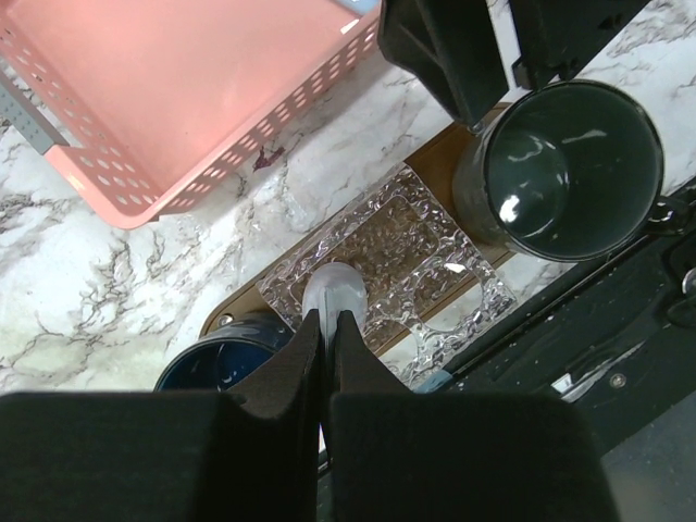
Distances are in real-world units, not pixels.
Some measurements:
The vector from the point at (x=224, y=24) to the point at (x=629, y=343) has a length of 39 cm.
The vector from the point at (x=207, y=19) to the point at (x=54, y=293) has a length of 24 cm.
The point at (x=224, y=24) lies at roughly 31 cm from the camera.
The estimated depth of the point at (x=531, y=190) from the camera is 29 cm.
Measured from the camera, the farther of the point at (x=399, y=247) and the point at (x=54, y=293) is the point at (x=54, y=293).
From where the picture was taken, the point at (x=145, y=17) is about 30 cm away.
